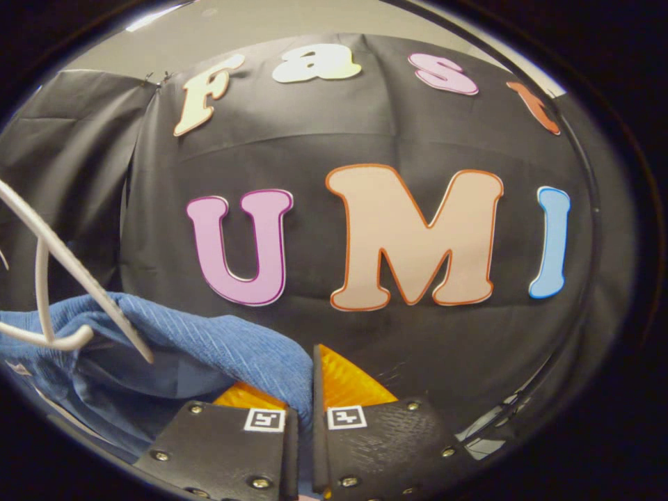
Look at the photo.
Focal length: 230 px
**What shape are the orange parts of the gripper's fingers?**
They look roughly triangular.

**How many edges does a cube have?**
12 edges

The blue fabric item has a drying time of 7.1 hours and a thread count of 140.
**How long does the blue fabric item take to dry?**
The blue fabric item takes 7.1 hours to dry.

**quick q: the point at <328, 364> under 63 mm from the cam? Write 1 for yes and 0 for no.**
0

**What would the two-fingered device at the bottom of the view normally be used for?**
It is normally used for gripping and picking up objects.

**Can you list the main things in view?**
Colorful letters, black cloth, blue fabric, white cord, gripper

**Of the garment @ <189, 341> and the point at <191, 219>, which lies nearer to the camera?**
The garment @ <189, 341>

